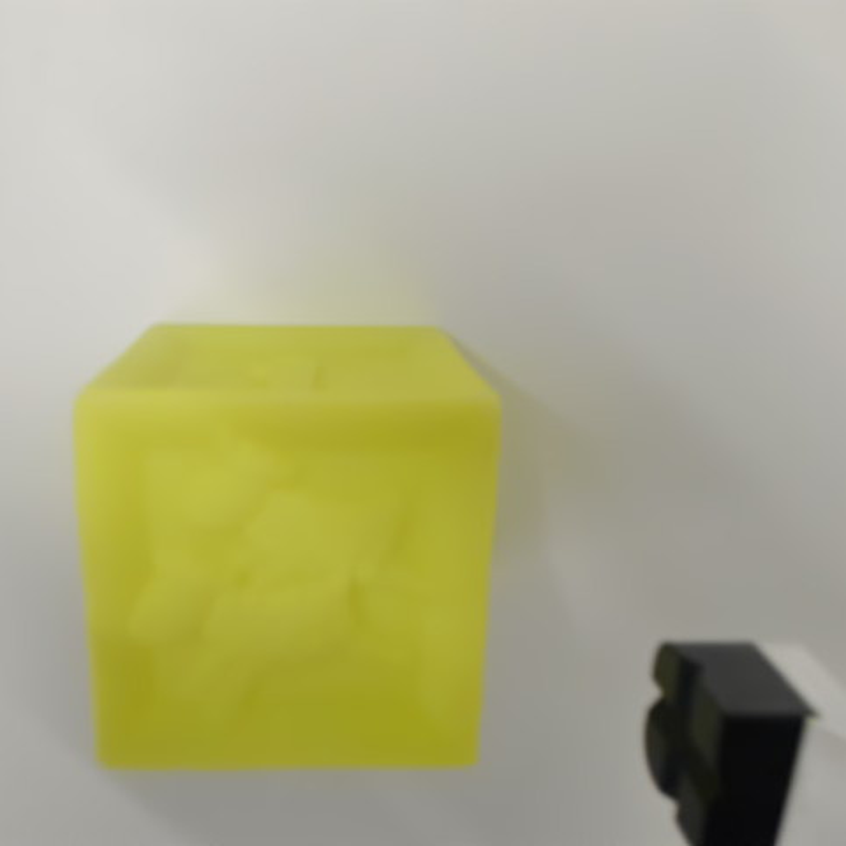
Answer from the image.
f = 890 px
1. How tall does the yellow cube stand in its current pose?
about 2 in
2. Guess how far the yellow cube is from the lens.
about 5 in
